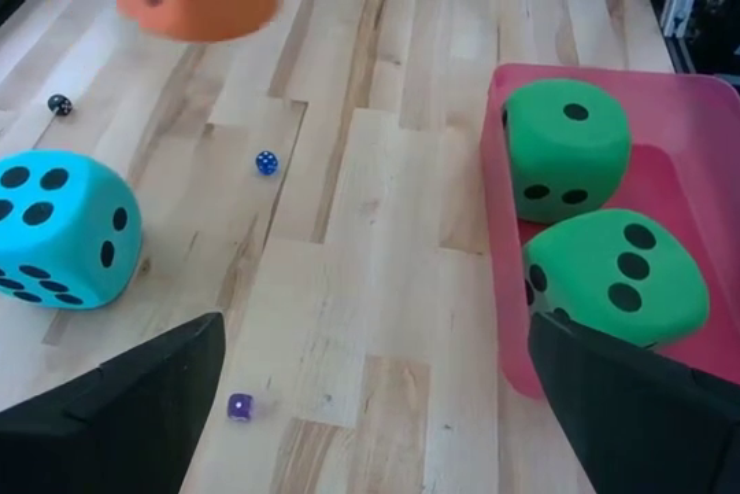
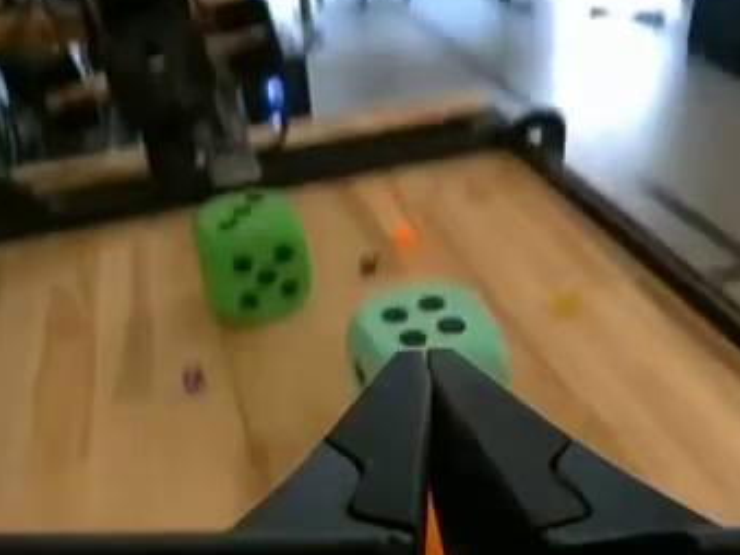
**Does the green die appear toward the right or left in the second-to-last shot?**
right

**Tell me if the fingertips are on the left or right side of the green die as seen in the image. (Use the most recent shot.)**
right

